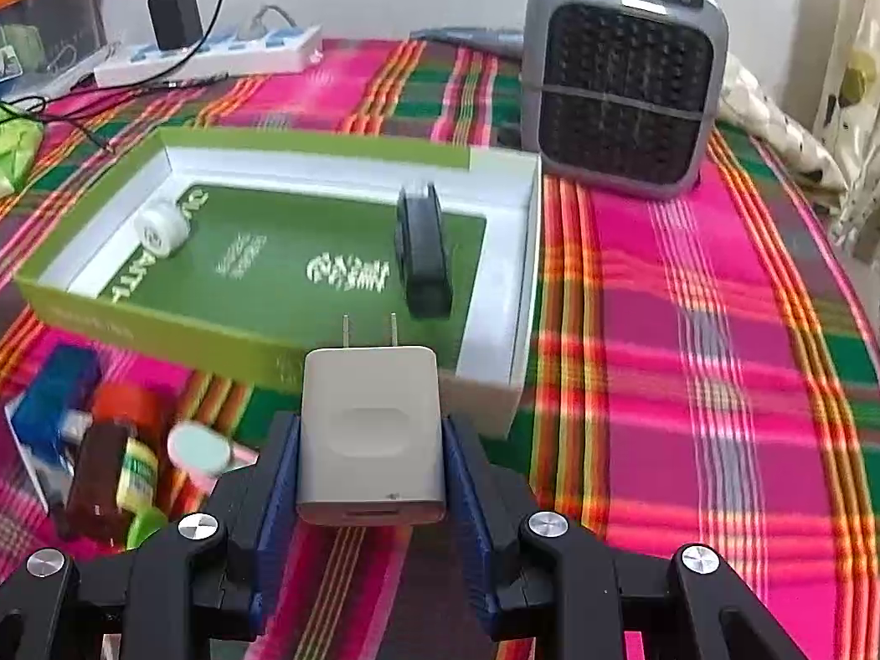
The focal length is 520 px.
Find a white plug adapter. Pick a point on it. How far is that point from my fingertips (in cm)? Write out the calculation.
Where the fingertips would meet: pixel (369, 440), depth ≈ 12.9 cm
White plug adapter: pixel (370, 436), depth ≈ 11.0 cm
Forward = object depth - fingertip depth = 11.0 - 12.9 = -1.9 cm
Right of the fingertips ≈ 0.0 cm
Down from the fingertips ≈ -0.6 cm
Distance = √(forward² + right² + down²) = √((-1.9)² + 0.0² + (-0.6)²) = 2.0 cm
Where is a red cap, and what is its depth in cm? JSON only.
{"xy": [134, 408], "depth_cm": 17.2}
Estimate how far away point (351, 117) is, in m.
0.356
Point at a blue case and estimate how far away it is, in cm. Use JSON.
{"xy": [56, 390], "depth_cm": 18.5}
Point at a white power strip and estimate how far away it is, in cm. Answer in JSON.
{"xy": [211, 59], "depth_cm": 45.4}
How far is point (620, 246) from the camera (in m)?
0.252
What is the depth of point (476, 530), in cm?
7.9
